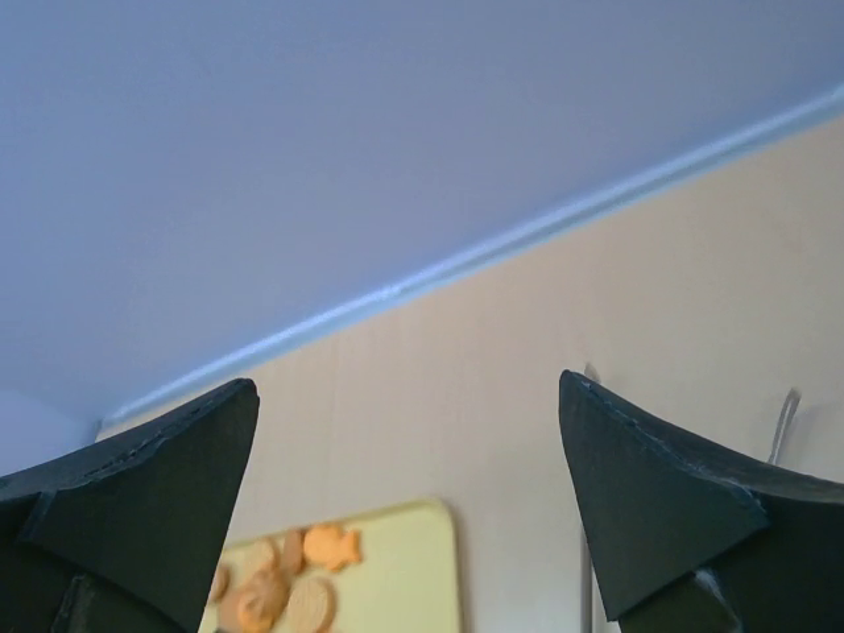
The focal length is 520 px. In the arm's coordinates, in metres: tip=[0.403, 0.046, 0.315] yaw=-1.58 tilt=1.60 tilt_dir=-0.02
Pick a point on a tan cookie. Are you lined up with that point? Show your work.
Tan cookie: pixel (311, 607)
Going straight down, the gripper lands at: (649, 599)
Gap right in the image: about -0.271 m
Gap up in the image: about 0.026 m
Image right, in the arm's axes = (cos(yaw), sin(yaw)) = (cos(-1.58), sin(-1.58)) = (-0.009, -1.000)
Image up, in the arm's axes = (-sin(yaw), cos(yaw)) = (1.000, -0.009)
Move = gap right * image right + gap up * image up = -0.271 * (-0.009, -1.000) + 0.026 * (1.000, -0.009) = (0.028, 0.271) m
New position = tip + move = (0.403, 0.046) + (0.028, 0.271) = (0.431, 0.317) m
Distance to move = sqrt(0.028^2 + 0.271^2) = 0.272 m
Lined up (within 0.02 m)? 0.272 >= 0.02, so no
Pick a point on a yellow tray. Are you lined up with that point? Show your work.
Yellow tray: pixel (402, 590)
Going straight down, the gripper lands at: (649, 599)
Gap right in the image: about -0.185 m
Gap up in the image: about 0.029 m
Image right, in the arm's axes = (cos(yaw), sin(yaw)) = (cos(-1.58), sin(-1.58)) = (-0.009, -1.000)
Image up, in the arm's axes = (-sin(yaw), cos(yaw)) = (1.000, -0.009)
Move = gap right * image right + gap up * image up = -0.185 * (-0.009, -1.000) + 0.029 * (1.000, -0.009) = (0.031, 0.185) m
New position = tip + move = (0.403, 0.046) + (0.031, 0.185) = (0.434, 0.231) m
Distance to move = sqrt(0.031^2 + 0.185^2) = 0.188 m
Lined up (within 0.02 m)? 0.188 >= 0.02, so no
